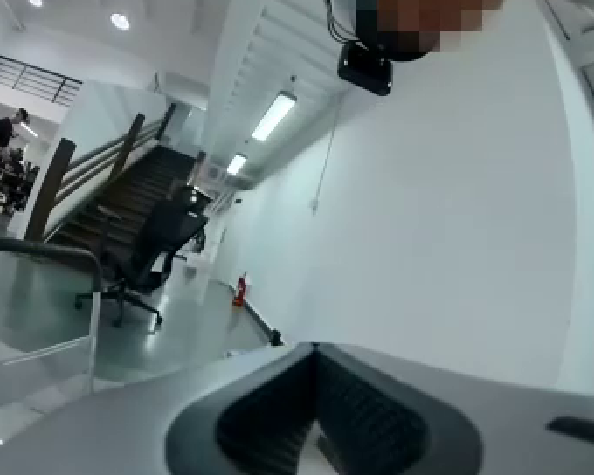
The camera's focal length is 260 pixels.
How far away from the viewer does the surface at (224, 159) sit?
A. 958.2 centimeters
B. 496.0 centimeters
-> B
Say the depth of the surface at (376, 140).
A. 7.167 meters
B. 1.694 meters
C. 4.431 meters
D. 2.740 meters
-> B
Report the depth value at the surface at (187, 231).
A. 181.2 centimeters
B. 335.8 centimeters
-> A
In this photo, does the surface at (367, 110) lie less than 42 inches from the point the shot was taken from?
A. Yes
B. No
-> B
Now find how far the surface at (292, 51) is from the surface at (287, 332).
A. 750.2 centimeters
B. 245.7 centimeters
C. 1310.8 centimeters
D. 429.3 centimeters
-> B
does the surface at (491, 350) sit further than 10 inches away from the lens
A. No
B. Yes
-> B
